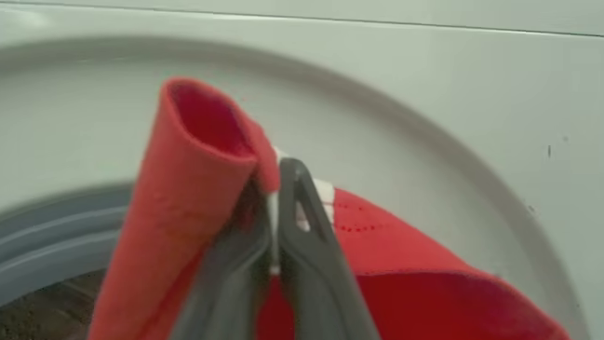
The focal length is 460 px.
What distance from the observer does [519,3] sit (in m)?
0.209

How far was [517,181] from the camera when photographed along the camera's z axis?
21.7 centimetres

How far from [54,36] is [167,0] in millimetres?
45

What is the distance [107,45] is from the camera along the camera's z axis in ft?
0.550

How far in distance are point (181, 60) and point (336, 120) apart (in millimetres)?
72

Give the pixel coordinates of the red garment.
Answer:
(468, 333)

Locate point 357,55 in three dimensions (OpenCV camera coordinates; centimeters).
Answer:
(2.4, -4.9, 18.9)

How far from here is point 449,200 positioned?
0.736 feet

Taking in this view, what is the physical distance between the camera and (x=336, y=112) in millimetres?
199

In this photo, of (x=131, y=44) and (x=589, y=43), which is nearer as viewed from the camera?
(x=131, y=44)

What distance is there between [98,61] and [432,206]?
0.166 metres

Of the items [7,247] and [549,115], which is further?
[549,115]

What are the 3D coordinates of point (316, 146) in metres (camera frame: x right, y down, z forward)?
(0.007, -0.011, 0.202)

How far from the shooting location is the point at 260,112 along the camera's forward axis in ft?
0.632

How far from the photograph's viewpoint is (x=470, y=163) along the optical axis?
211mm

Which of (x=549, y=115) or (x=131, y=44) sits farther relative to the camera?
(x=549, y=115)

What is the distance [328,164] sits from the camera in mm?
206

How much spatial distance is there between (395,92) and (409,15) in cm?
3.5
